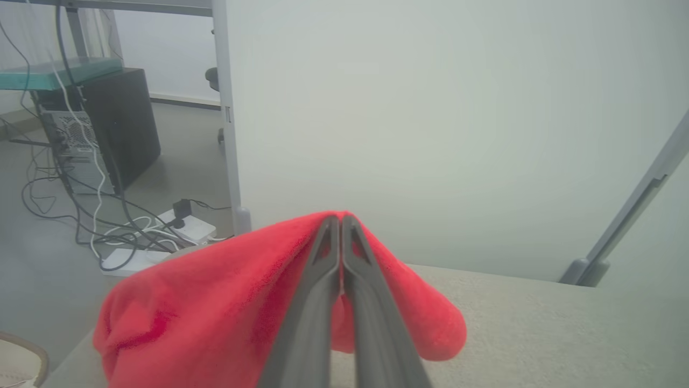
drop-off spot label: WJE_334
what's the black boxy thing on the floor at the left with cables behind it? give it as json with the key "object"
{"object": "computer tower"}
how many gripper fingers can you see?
two
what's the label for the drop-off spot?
the drop-off spot is labelled WJE_334.
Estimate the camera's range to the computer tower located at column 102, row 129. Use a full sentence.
From the lens, the computer tower located at column 102, row 129 is about 102.3 centimetres away.
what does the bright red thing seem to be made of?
soft, fuzzy fabric
